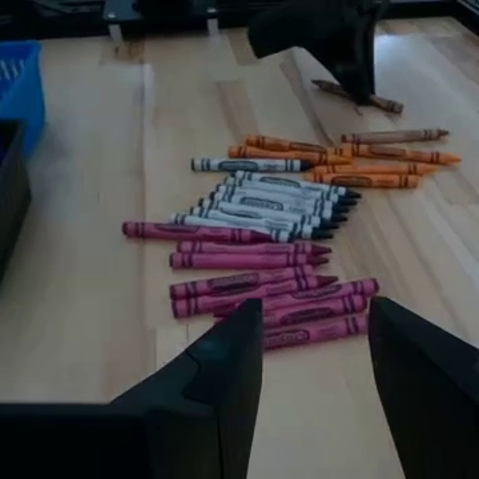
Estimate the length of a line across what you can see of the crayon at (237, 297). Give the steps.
Real size ≈ 9.0 cm
Edges: (172, 309), (337, 279)
Size in the image = √((337 − 172)² + (309 − 279)²) = 168 px
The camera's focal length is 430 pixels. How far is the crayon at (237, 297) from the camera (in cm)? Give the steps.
Distance from the camera = focal length × real size ÷ size in the image = 430 × 9.0 ÷ 168 = 23.0 cm
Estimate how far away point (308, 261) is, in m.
0.249
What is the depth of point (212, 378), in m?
0.065
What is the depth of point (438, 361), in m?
0.071
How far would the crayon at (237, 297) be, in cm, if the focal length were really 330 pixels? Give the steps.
Distance from the camera = focal length × real size ÷ size in the image = 330 × 9.0 ÷ 168 = 17.7 cm
